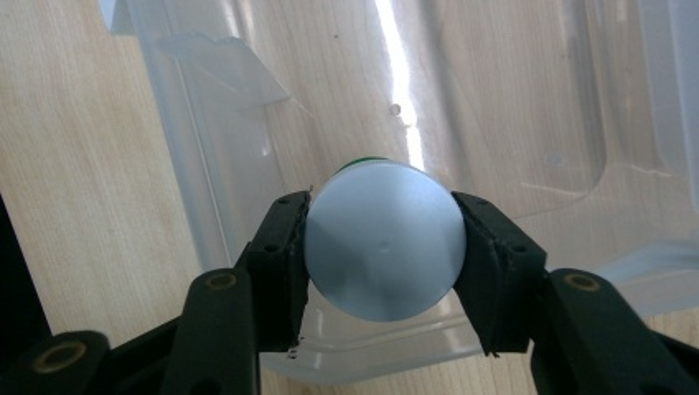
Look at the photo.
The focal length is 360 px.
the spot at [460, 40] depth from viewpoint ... 18.6 cm.
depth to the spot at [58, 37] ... 18.6 cm.
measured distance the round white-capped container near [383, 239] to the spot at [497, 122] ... 13.8 cm.
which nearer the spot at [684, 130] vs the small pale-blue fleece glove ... Not in this picture.
